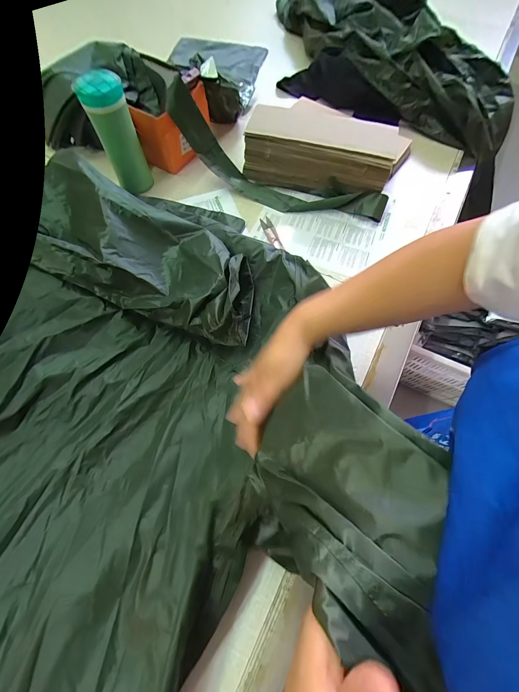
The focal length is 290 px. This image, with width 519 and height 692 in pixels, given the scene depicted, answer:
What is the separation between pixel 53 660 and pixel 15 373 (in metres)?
0.347

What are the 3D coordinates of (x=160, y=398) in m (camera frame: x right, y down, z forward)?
(-0.153, 0.080, 0.447)

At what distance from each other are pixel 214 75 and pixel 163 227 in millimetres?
379

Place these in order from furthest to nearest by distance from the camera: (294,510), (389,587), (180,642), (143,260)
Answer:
(143,260)
(180,642)
(294,510)
(389,587)

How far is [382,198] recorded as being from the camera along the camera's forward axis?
2.000ft

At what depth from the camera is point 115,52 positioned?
608 mm

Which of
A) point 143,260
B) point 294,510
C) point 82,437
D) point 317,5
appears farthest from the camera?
point 317,5

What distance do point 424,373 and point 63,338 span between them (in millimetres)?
1213

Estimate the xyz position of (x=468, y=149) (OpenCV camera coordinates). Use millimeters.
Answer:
(536, -503, 747)

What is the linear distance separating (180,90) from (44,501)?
69.4cm

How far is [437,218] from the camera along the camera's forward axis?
0.649 meters

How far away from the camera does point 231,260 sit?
1.519 ft

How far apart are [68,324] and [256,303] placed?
0.957 feet

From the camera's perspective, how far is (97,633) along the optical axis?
34.2 cm

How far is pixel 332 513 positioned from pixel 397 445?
0.216 ft

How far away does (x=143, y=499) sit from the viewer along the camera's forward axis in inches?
15.03

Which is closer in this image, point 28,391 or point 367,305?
point 367,305

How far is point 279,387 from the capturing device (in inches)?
11.71

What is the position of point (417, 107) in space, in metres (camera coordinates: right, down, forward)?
(0.404, -0.610, 0.746)

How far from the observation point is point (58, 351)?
1.421 ft

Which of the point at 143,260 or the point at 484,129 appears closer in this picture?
the point at 143,260

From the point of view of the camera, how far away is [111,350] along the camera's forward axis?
45.3 centimetres

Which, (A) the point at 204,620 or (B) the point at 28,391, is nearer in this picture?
(A) the point at 204,620
